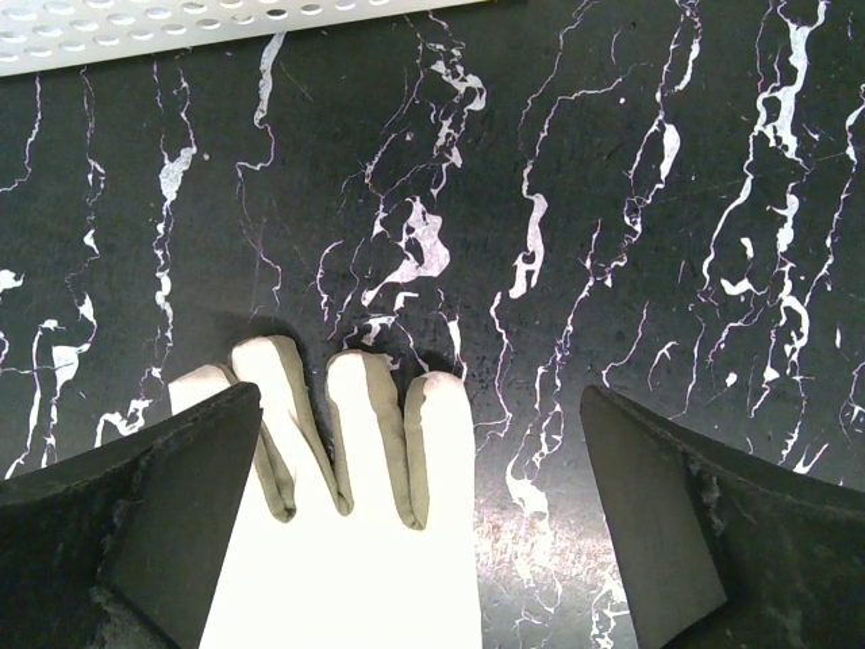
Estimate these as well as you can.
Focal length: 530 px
The horizontal offset in the image from the tool tip to the glove @ 353,529 is 3.4 cm left.
Only counting the approach direction, the glove @ 353,529 is forward of the fingertip plane by 1.3 cm.
